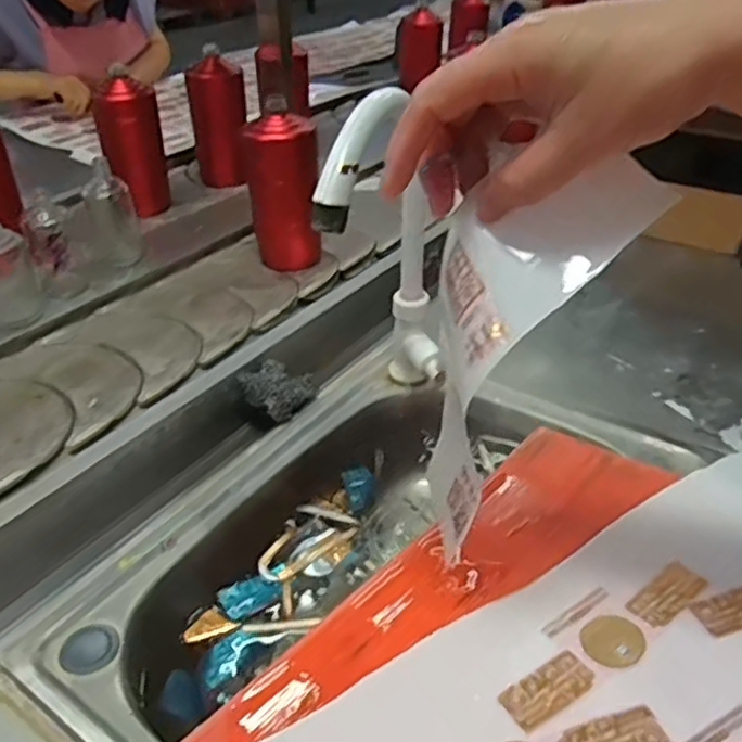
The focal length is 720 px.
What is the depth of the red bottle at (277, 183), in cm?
83.8
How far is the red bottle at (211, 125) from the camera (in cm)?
105.5
